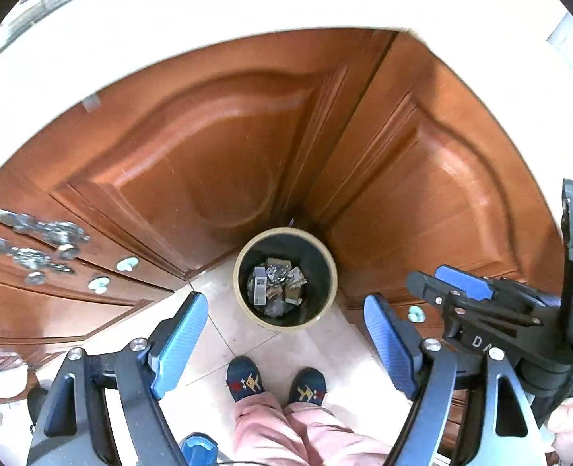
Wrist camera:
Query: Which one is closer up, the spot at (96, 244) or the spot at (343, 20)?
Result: The spot at (343, 20)
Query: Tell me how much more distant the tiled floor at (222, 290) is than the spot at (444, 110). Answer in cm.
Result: 52.2 centimetres
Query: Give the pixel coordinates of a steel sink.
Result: This photo doesn't show any steel sink.
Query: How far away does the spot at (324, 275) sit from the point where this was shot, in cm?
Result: 62.5 centimetres
